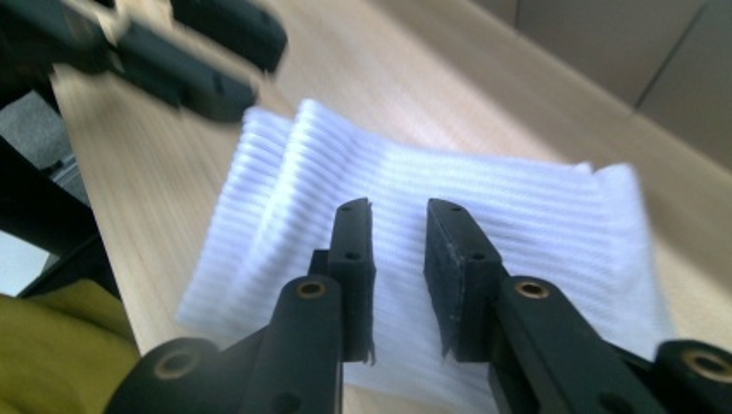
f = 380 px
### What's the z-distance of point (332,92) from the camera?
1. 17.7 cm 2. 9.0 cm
1.

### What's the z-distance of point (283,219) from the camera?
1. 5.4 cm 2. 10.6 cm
2.

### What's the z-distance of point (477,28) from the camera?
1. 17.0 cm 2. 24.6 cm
1.

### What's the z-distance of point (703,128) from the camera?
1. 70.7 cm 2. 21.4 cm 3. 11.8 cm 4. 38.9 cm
3.

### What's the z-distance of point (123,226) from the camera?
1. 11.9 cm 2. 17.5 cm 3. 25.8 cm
2.

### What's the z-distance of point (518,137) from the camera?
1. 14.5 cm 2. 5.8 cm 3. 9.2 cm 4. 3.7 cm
1.

